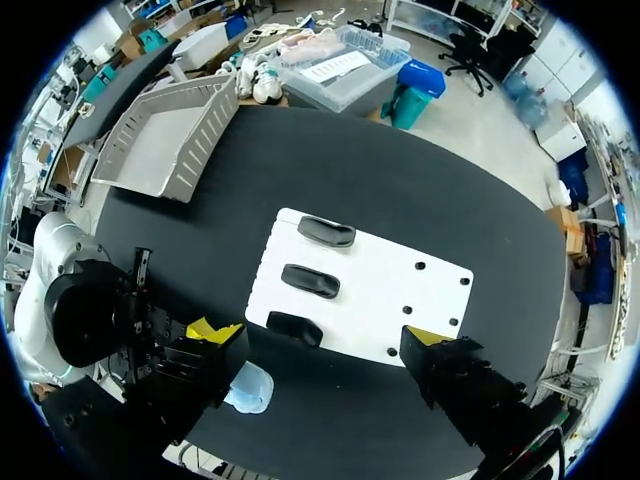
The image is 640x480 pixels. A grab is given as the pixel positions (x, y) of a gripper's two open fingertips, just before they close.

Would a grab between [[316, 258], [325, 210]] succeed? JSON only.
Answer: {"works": true}

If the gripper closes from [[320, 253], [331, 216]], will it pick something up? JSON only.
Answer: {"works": true}

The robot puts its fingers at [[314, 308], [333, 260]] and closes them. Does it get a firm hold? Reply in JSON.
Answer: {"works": true}

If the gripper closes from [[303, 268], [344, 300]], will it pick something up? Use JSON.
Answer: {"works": false, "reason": "finger_hits_object"}

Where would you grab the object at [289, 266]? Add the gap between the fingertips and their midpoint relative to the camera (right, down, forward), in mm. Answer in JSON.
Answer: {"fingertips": [[304, 298], [317, 261]], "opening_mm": 48, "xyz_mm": [-16, 35, 254]}

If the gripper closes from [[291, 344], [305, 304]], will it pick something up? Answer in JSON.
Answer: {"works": true}

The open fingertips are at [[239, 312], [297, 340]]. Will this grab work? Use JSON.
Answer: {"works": false, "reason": "finger_hits_object"}

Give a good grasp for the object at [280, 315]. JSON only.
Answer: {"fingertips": [[290, 342], [302, 306]]}

